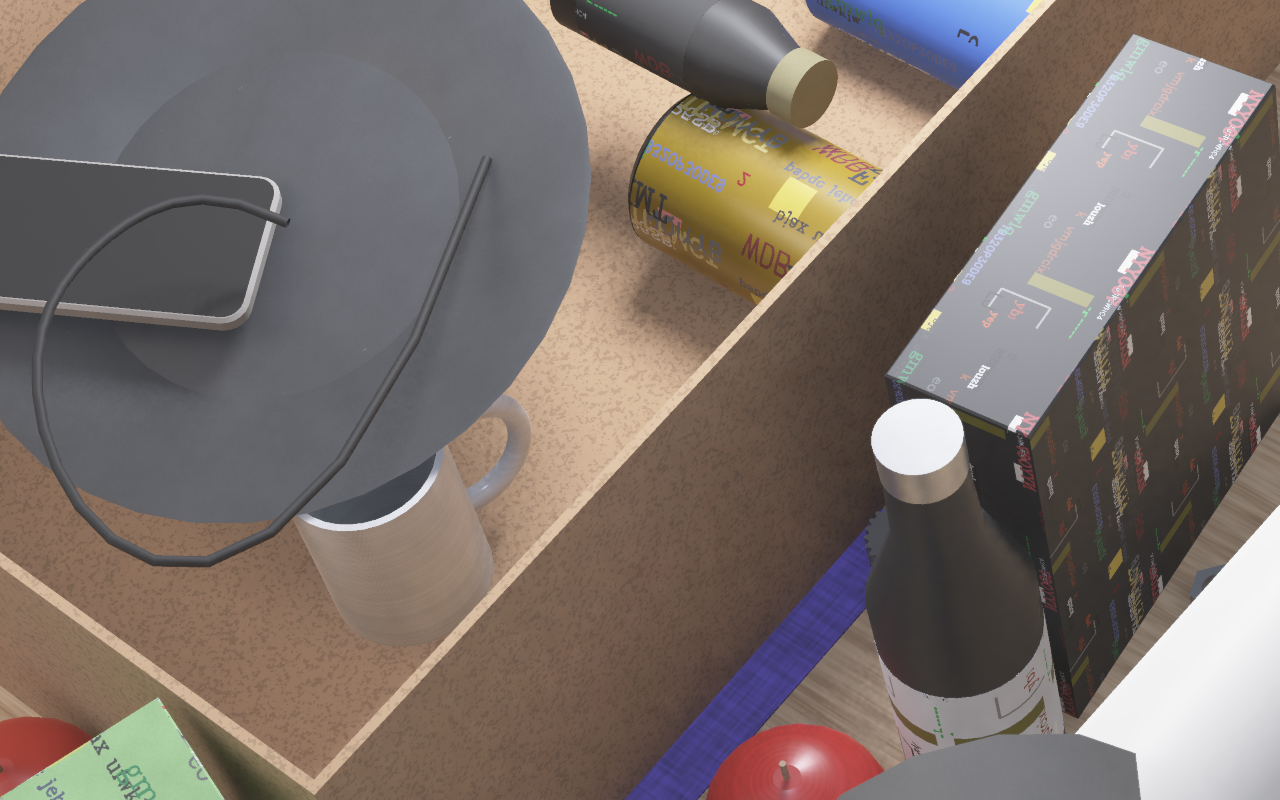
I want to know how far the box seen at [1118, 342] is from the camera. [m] 1.17 m.
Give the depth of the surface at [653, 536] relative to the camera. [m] The surface at [653, 536] sits about 1.22 m away.
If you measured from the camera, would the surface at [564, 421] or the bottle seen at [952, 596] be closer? The bottle seen at [952, 596] is the nearer one.
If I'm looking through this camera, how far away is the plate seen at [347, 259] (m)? 1.35 m.
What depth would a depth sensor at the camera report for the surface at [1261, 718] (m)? Looks like 0.94 m.
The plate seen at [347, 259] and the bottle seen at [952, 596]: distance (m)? About 0.33 m apart.
